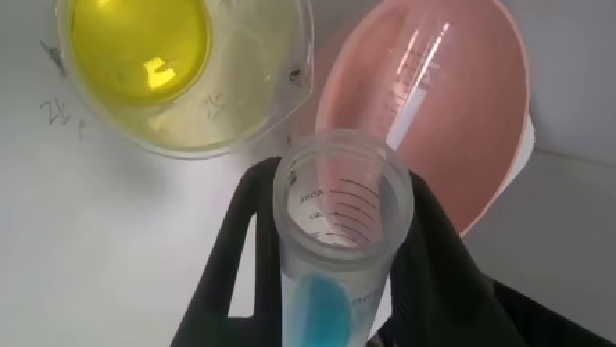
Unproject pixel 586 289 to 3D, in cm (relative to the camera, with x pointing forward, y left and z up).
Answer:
(57.4, -35.4, -14.8)

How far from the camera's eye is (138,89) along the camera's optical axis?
228 mm

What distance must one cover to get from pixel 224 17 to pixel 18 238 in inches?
6.09

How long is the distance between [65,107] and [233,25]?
0.095 meters

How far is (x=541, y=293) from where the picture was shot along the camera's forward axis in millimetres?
689

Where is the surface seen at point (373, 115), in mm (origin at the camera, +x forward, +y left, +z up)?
(274, -39, 34)

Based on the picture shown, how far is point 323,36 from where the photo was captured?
27.4 cm

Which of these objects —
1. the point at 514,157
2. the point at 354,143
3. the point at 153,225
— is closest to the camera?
the point at 354,143

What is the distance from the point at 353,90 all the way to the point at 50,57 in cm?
15.8

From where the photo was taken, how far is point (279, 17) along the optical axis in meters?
0.257

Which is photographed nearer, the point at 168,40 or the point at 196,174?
the point at 168,40

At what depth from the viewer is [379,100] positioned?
0.273 m

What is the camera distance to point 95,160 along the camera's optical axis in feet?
0.750

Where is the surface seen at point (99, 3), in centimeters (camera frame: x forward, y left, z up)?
(21.0, 9.7, 7.9)

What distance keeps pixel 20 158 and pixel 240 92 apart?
0.117m

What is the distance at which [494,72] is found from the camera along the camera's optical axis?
27.8 cm

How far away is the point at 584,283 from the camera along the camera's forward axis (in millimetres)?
564

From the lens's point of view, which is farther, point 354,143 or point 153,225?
point 153,225

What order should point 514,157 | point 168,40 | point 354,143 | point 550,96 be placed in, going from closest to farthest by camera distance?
1. point 354,143
2. point 168,40
3. point 514,157
4. point 550,96

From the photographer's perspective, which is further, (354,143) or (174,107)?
(174,107)

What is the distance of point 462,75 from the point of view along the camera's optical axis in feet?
0.943

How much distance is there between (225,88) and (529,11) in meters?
0.221

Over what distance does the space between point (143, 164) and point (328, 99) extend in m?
0.107
